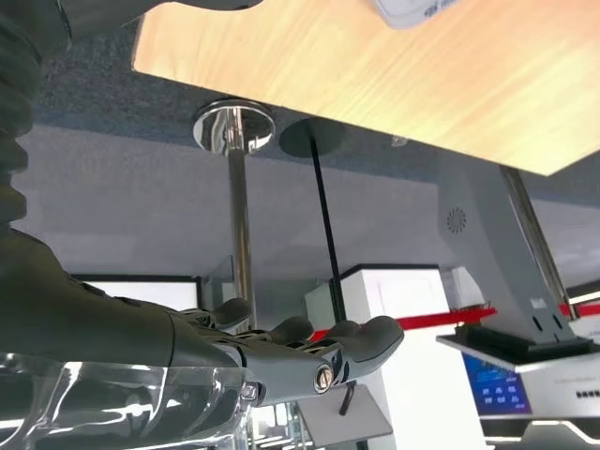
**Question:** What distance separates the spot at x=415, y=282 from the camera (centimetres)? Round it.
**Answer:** Depth: 388 centimetres.

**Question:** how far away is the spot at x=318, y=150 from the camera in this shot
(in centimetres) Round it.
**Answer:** The spot at x=318, y=150 sits about 186 centimetres away.

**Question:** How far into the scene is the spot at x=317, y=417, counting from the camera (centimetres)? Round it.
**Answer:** About 140 centimetres from the camera.

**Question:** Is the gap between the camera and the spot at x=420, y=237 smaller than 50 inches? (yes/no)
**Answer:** No.

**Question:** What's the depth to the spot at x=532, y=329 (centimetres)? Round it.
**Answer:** Maybe 122 centimetres.

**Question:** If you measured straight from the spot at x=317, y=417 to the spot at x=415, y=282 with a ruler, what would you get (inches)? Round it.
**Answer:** roughly 106 inches

